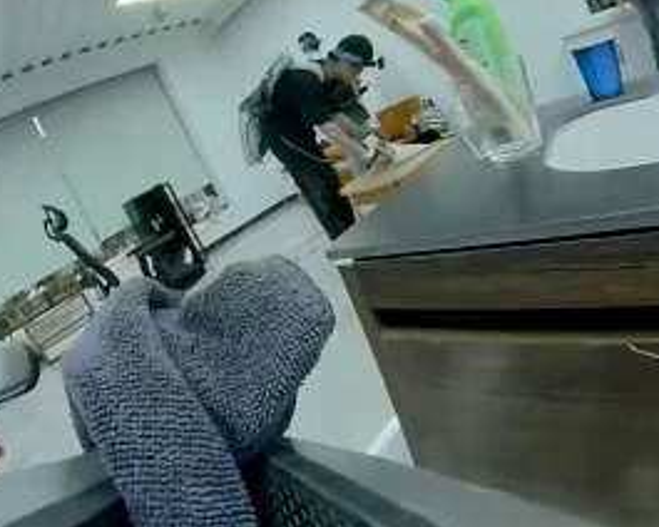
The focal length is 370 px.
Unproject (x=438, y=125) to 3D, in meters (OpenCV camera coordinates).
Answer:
(1.032, -1.237, 3.415)

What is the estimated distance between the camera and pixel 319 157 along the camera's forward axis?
228.8 cm

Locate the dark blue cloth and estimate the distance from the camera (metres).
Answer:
[197,416], 0.072 metres

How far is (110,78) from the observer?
3675 millimetres

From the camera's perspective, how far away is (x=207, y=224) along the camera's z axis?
450.5 centimetres

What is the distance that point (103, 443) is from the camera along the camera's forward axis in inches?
2.40

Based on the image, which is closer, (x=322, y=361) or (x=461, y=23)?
(x=461, y=23)

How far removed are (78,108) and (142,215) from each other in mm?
1537

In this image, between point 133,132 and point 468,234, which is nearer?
point 468,234

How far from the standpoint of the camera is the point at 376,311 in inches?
15.22

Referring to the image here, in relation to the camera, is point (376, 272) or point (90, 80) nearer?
point (376, 272)

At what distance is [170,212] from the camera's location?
3.628 meters

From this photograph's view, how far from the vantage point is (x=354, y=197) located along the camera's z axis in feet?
7.275

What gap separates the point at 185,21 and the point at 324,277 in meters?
4.058

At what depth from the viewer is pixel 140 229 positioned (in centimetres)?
362.3

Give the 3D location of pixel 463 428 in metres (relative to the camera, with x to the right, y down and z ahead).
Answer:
(0.146, 0.171, 0.389)

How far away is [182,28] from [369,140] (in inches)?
146.88

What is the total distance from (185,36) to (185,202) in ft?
7.521
